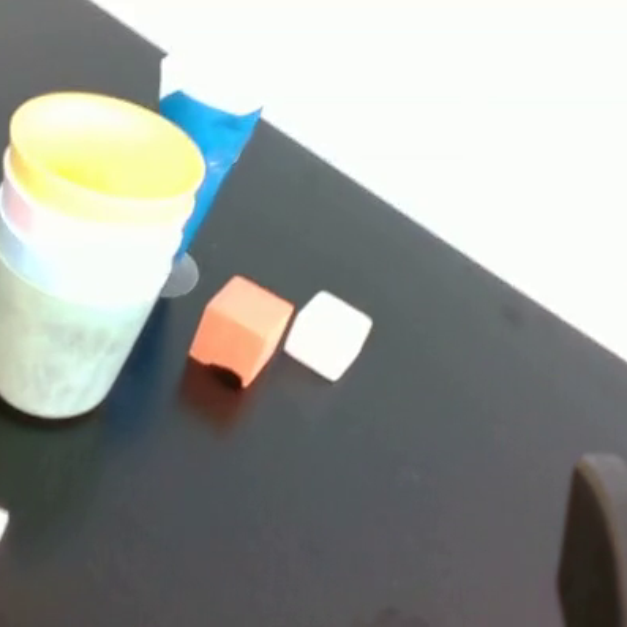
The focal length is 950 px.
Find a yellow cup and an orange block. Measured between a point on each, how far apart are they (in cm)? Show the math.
Yellow cup: pixel (97, 157), depth ≈ 38.9 cm
Orange block: pixel (245, 319), depth ≈ 46.0 cm
Gap across the image ≈ 9.3 cm
Depth gap = 46.0 − 38.9 = 7.1 cm
Distance = √(gap across the image² + depth gap²) = √(9.3² + 7.1²) = 11.7 cm
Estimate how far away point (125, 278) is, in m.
0.363
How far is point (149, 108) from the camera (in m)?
0.638
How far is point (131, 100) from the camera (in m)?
0.639
